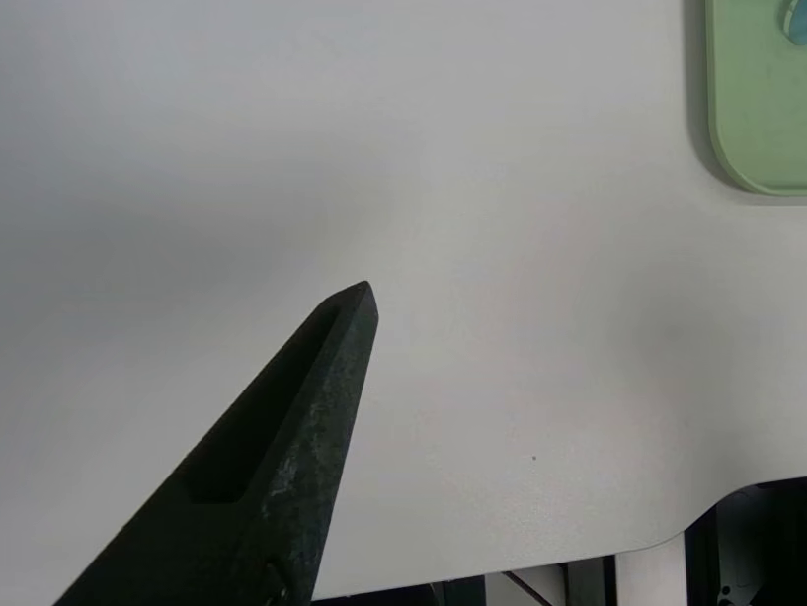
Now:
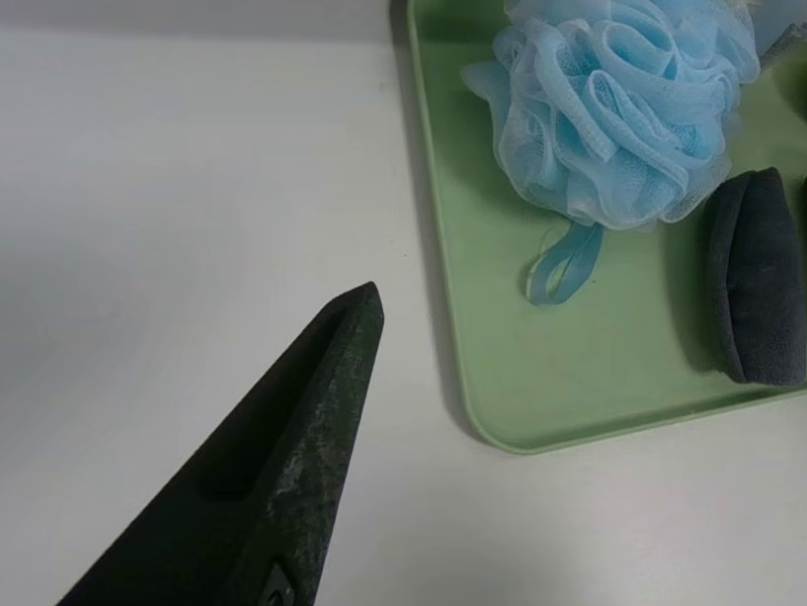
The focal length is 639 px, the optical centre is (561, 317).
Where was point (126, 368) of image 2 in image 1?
[398, 36]
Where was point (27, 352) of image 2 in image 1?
[313, 4]
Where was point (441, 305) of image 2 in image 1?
[697, 26]
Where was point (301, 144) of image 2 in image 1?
out of view
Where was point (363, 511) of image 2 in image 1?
[602, 224]
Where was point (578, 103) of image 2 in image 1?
out of view
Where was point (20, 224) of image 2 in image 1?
out of view
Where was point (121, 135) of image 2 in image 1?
out of view
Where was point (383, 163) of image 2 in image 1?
out of view
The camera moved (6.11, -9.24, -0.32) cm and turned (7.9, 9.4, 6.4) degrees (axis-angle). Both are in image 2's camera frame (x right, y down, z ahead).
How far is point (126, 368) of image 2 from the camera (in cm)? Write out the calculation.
Match in image 1: (398, 36)
Lens distortion: small
Corrected for the turn = (398, 36) rotated by (-7.9, -9.4, -6.4) degrees = (265, 148)
Parallax in y = 148 - 368 = -220 px
Pixels from centre = 148 - 317 = -169 px
Depth = (focal length * move down - pixels from centre * move ahead) / parallax = (639 * (-9.24) - (-169) * (-0.32)) / (-220) = (-5904.36 - 54.08) / (-220) = -5958.44 / (-220) = 27.1 cm
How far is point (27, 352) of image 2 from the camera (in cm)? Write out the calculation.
Match in image 1: (313, 4)
Lens distortion: small
Corrected for the turn = (313, 4) rotated by (-7.9, -9.4, -6.4) degrees = (170, 121)
Parallax in y = 121 - 352 = -231 px
Pixels from centre = 121 - 317 = -196 px
Depth = (focal length * move down - pixels from centre * move ahead) / parallax = (639 * (-9.24) - (-196) * (-0.32)) / (-231) = (-5904.36 - 62.72) / (-231) = -5967.08 / (-231) = 25.8 cm
